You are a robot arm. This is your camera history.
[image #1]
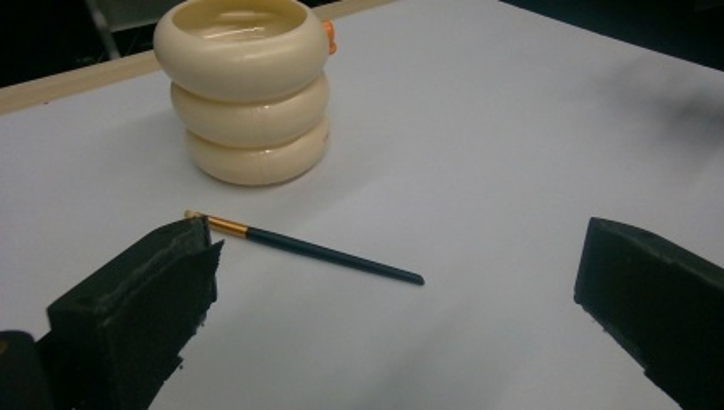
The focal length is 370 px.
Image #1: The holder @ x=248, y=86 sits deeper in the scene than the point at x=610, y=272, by thirteen centimetres.
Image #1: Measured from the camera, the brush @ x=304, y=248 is twenty-two centimetres away.
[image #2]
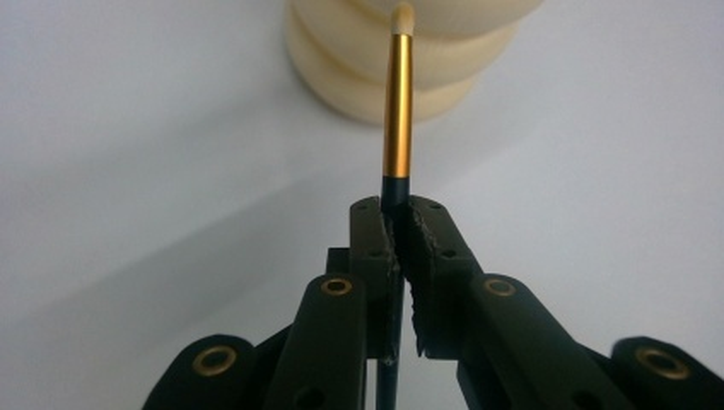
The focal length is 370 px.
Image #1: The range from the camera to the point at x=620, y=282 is seven centimetres.
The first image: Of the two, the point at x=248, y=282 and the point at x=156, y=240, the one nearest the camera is the point at x=156, y=240.
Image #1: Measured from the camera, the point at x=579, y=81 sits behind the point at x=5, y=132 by thirteen centimetres.
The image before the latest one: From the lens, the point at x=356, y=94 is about thirty-six centimetres away.
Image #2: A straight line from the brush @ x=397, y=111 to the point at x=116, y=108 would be fifteen centimetres long.
